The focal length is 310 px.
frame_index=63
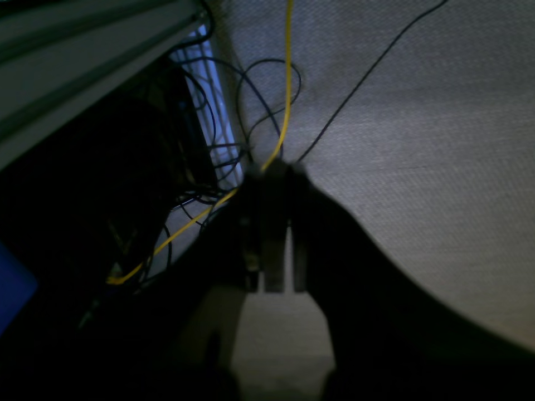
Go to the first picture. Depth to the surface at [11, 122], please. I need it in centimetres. 17.6 cm.
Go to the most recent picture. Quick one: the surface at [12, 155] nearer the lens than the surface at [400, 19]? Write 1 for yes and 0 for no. 1
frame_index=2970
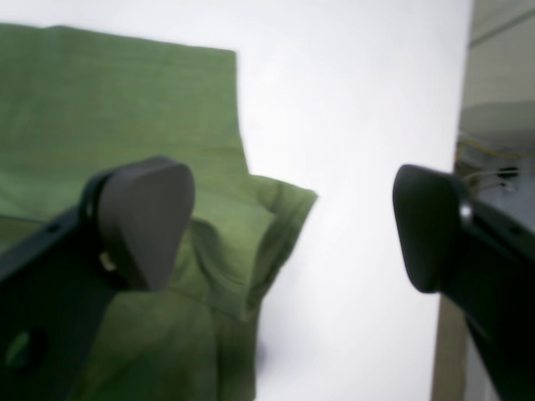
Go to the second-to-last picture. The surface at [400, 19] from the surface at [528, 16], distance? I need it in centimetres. 22.3 cm.
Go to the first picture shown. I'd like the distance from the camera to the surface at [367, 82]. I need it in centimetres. 58.1 cm.
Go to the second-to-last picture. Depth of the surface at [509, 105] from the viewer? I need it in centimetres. 59.1 cm.
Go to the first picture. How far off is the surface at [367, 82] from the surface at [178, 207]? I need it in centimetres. 49.6 cm.
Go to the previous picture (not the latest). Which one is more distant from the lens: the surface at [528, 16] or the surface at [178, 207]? The surface at [178, 207].
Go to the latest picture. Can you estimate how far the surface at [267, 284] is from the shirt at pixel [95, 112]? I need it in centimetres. 17.3 cm.
